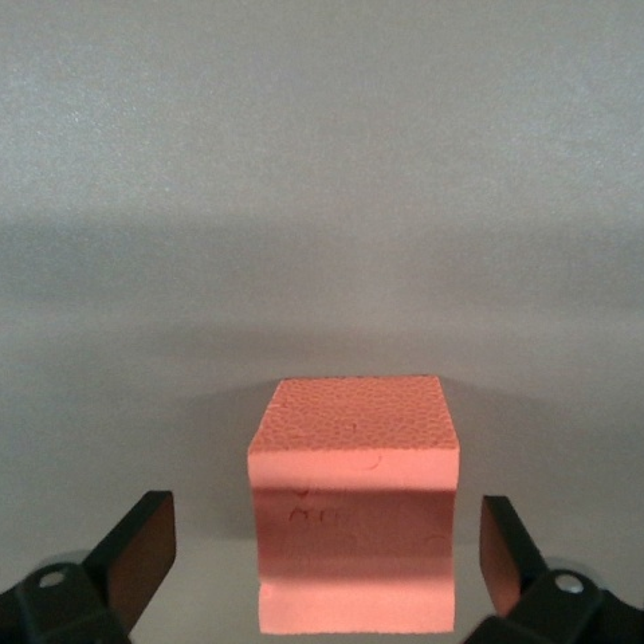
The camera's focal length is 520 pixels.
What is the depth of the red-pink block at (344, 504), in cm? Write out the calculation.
Physical size: about 5.6 cm
Endpoints: (254, 504), (454, 504)
Size in pixels = 454 - 254 = 200 px
Depth = focal length * physical size / size in pixels = 520 * 5.6 / 200 = 14.6 cm
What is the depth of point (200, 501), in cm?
21.0
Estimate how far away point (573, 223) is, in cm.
17.9
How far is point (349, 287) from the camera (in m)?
0.187
